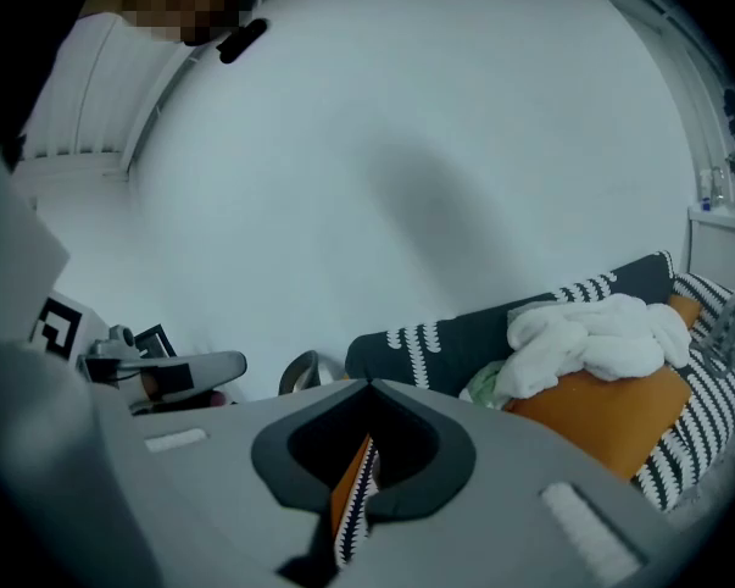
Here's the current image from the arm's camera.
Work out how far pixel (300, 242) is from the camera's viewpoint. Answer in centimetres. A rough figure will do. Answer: 62 cm or so.
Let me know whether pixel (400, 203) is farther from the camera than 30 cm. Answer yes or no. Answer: Yes
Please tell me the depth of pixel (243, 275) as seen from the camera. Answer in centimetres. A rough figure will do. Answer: Depth: 75 cm.
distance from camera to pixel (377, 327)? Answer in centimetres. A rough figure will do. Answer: Close to 65 cm.
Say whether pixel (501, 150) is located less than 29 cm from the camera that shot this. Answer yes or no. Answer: No
